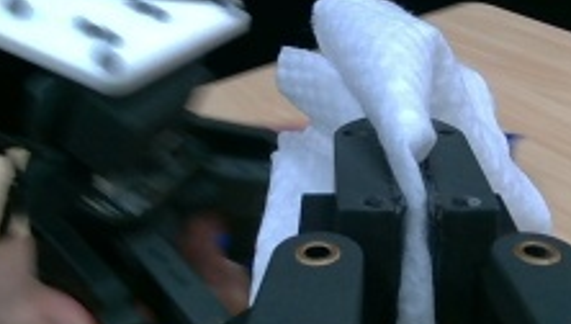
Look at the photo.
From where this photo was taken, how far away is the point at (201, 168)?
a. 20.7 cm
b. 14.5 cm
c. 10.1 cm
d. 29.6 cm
a.
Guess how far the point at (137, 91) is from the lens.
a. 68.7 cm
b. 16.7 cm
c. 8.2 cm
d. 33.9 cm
b.
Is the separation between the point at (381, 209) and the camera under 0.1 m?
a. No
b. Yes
b.
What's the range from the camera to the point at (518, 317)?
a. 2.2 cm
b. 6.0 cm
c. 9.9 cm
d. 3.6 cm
b.
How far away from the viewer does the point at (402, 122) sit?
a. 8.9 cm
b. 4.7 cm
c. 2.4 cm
a.
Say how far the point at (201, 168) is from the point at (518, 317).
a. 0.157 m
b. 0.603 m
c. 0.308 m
a.
